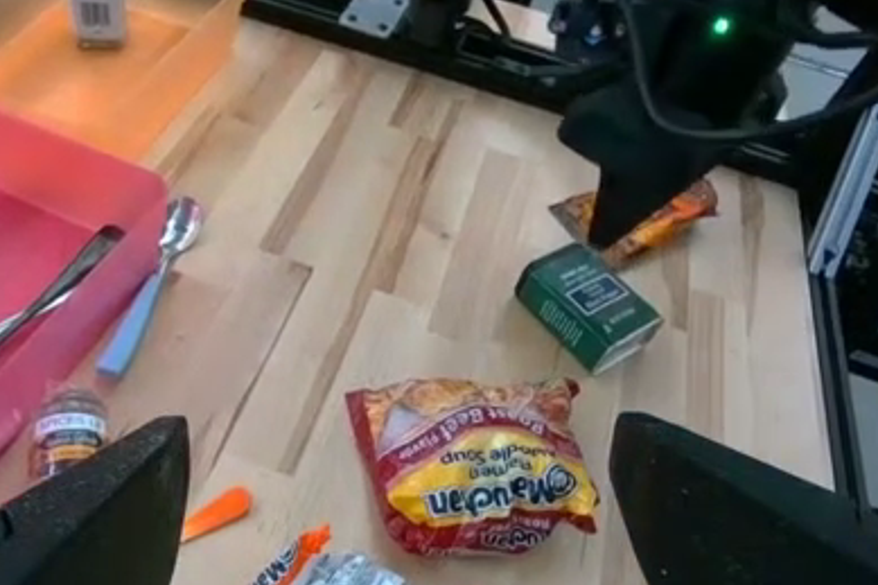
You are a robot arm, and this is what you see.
### If I nudge the orange-and-red ramen packet located at (468,443) horizontally to increase its separation from the gripper, does it move left or right?
a: right b: left
a

### Does the green box located at (603,321) fall inside the left half of the frame?
a: no b: yes
a

